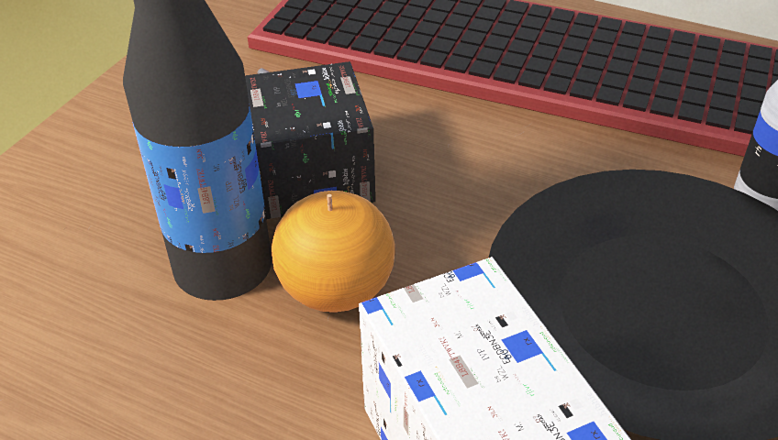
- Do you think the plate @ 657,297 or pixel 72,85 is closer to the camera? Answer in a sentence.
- The plate @ 657,297 sits closer.
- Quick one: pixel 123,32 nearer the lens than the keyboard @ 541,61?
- No.
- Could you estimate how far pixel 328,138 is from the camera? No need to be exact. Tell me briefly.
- 53 cm, roughly.
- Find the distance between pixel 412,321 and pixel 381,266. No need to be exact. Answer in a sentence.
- I'd say 9 cm.
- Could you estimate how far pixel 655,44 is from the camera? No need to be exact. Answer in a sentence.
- It's roughly 68 cm from the lens.
